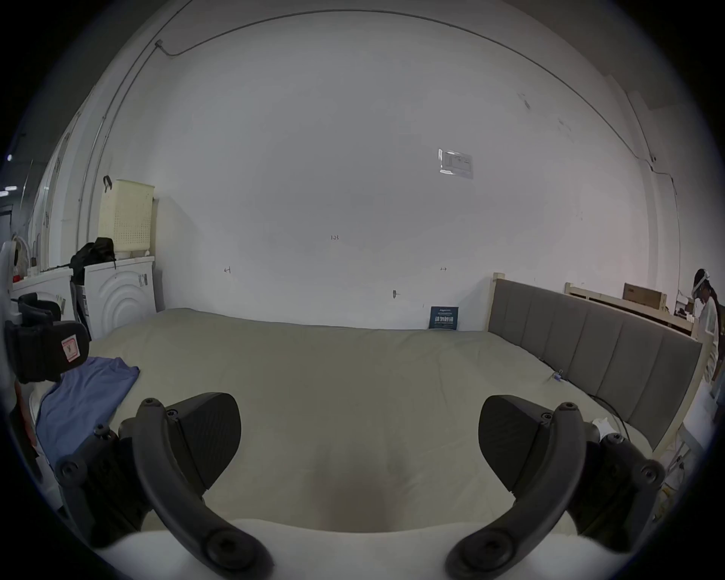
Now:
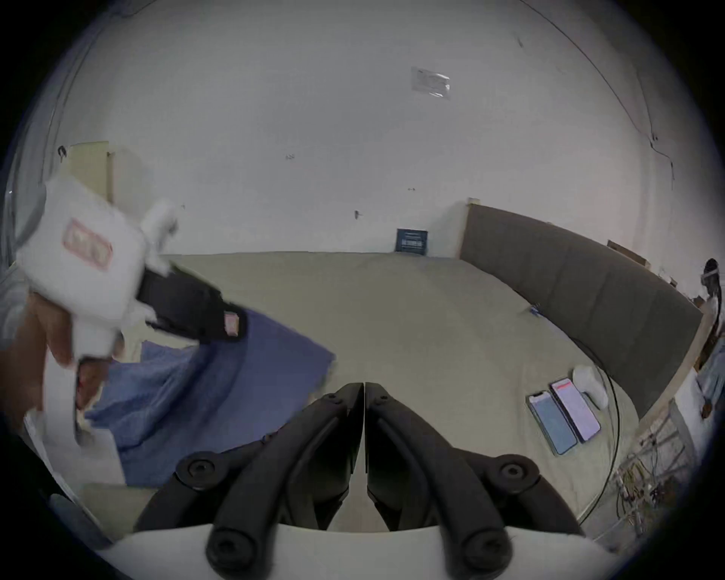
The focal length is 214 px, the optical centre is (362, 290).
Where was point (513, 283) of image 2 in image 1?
[538, 352]
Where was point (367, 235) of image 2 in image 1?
[404, 313]
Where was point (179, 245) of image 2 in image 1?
[225, 307]
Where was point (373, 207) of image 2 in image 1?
[409, 287]
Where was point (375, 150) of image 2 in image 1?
[411, 233]
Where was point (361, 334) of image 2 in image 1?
[414, 410]
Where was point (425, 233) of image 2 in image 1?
[456, 309]
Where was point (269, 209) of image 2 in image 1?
[314, 285]
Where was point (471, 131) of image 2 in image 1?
[493, 208]
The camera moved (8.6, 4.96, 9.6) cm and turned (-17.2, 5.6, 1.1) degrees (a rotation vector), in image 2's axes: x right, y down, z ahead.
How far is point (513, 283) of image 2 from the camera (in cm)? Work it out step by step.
In image 1: (538, 352)
Lens distortion: too large to triangulate
Estimated depth ≈ 66.7 cm
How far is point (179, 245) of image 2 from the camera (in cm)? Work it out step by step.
In image 1: (225, 307)
Lens distortion: too large to triangulate
Estimated depth ≈ 90.5 cm
